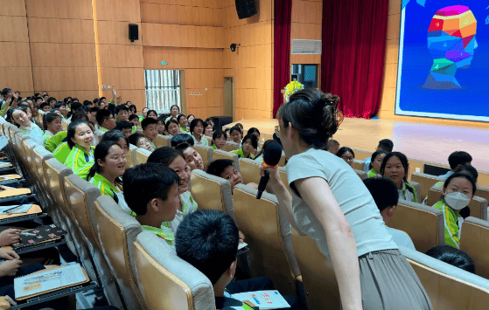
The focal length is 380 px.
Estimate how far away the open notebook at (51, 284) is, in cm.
156.9
